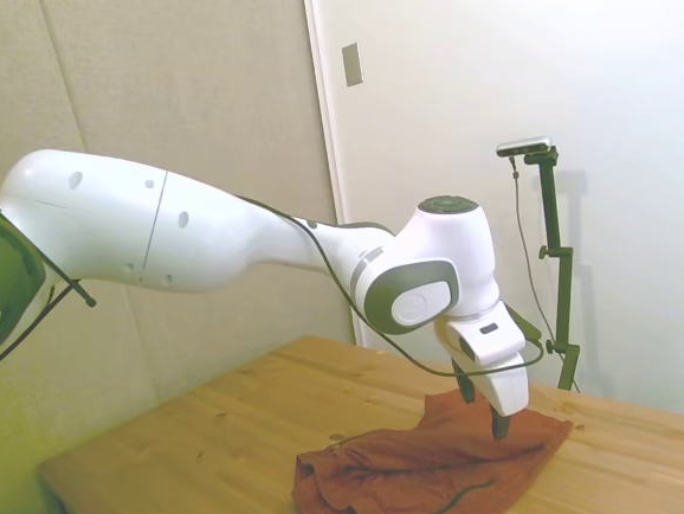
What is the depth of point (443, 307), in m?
0.510
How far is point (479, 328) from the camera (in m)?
0.549
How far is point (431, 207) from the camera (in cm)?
51.0
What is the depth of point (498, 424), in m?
0.624
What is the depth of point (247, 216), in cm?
43.8
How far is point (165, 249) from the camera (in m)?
0.381
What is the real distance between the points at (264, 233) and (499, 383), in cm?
31.4
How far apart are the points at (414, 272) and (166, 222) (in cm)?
24.3
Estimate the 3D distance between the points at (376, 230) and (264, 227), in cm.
15.4
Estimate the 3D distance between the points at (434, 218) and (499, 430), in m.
0.320
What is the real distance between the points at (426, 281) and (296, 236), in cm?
16.6
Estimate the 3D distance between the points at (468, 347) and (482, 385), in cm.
7.9
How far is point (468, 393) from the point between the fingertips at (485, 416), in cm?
4.3
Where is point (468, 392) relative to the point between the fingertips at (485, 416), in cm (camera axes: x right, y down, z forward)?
-2.2, -3.0, 2.4
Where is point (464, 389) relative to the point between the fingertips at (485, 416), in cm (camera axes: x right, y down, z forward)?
-2.8, -3.6, 1.9
